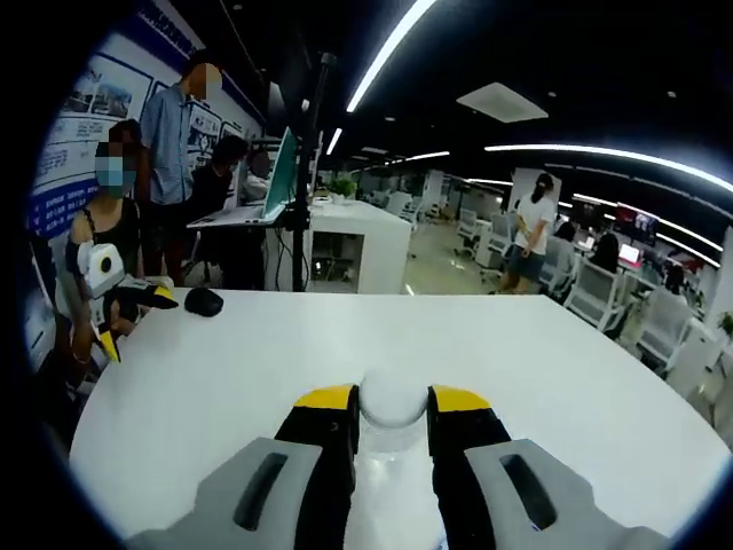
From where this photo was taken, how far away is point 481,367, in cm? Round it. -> 39
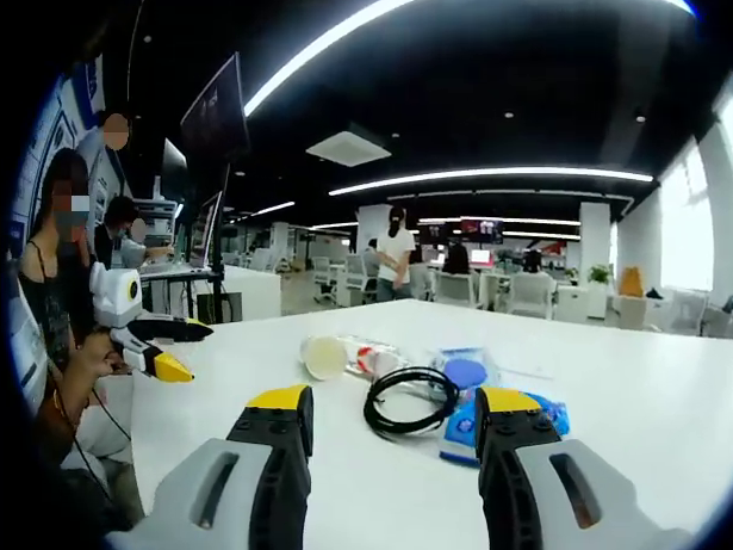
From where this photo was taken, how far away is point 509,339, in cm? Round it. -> 62
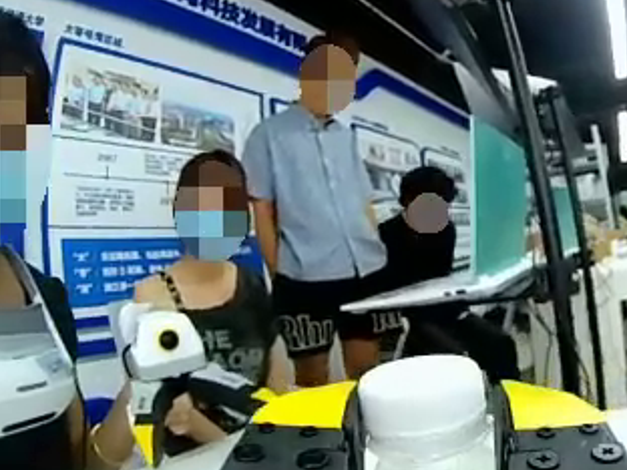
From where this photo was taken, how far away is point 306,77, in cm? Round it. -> 142
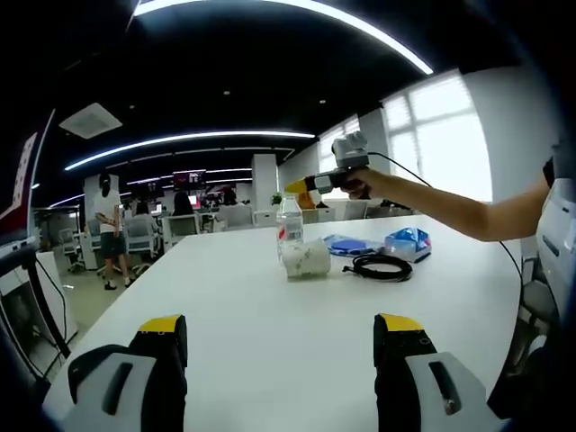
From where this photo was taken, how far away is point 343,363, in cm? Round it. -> 14
